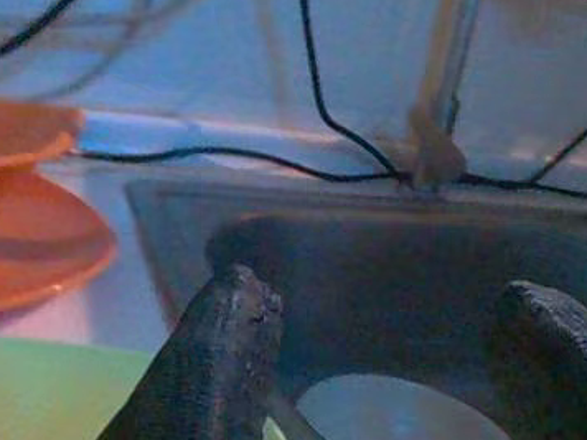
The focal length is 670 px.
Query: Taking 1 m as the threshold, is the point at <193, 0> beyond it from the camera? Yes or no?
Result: No
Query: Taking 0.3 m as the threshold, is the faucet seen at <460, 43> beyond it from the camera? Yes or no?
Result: Yes
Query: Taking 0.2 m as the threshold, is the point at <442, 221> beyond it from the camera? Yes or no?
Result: Yes
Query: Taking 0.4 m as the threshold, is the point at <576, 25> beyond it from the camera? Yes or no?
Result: Yes
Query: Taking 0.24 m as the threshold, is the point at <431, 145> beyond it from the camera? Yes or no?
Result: Yes
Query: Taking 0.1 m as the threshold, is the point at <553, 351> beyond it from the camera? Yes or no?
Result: No
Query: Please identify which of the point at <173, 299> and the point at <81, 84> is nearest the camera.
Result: The point at <173, 299>
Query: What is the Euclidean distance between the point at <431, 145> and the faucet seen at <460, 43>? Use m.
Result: 0.088 m
